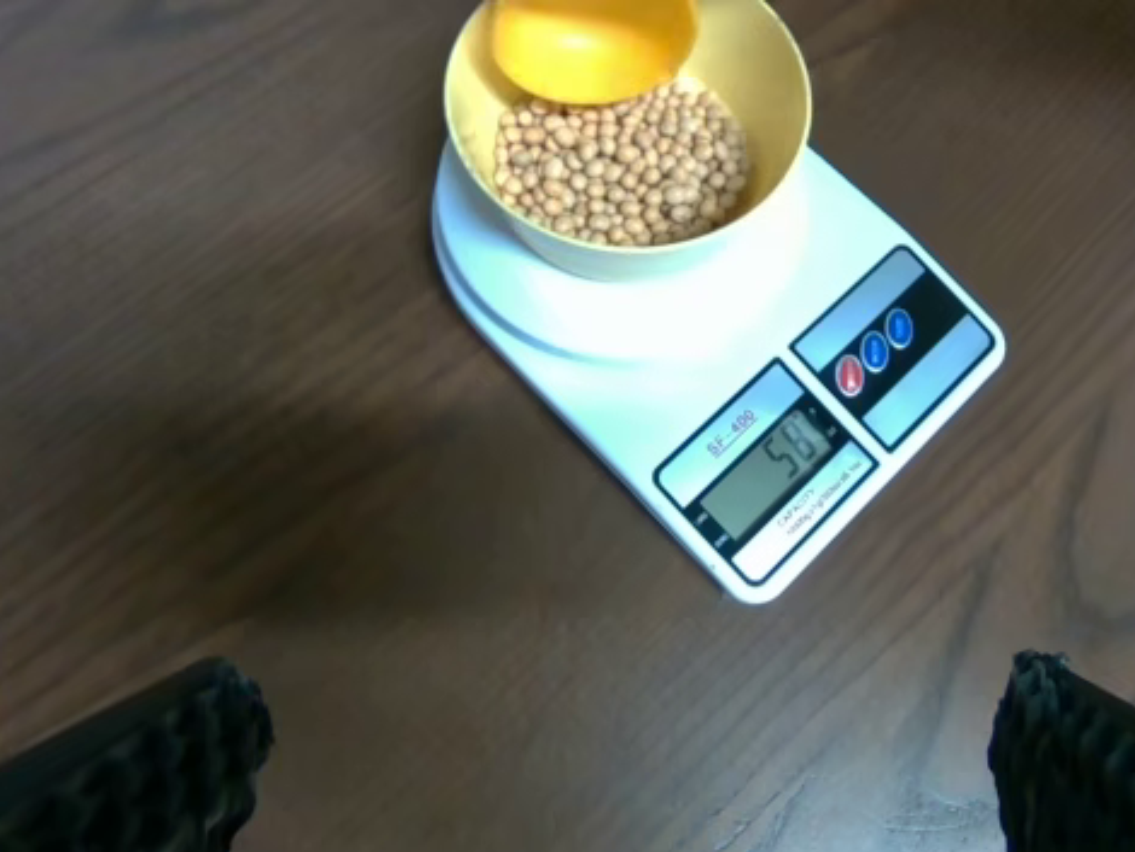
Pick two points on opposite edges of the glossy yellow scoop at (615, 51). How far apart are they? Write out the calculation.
Actual size ≈ 6.4 cm
Opposite edges: (493, 51), (689, 51)
Apparent size = 689 - 493 = 196 px
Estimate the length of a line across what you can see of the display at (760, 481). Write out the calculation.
Actual size ≈ 5.1 cm
Opposite edges: (720, 523), (815, 427)
Apparent size = √((815 - 720)² + (523 - 427)²) = 135 px
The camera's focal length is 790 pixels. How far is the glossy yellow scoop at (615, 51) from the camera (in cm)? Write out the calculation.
Depth = focal length · actual size / apparent size = 790 · 6.4 / 196 = 25.8 cm
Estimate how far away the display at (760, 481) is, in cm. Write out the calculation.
Depth = focal length · actual size / apparent size = 790 · 5.1 / 135 = 29.8 cm
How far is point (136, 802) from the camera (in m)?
0.07
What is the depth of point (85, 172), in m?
0.33
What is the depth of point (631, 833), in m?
0.26
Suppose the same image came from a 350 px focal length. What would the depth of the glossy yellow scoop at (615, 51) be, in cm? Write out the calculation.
Depth = focal length · actual size / apparent size = 350 · 6.4 / 196 = 11.4 cm
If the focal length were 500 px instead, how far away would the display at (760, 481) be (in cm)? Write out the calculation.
Depth = focal length · actual size / apparent size = 500 · 5.1 / 135 = 18.9 cm
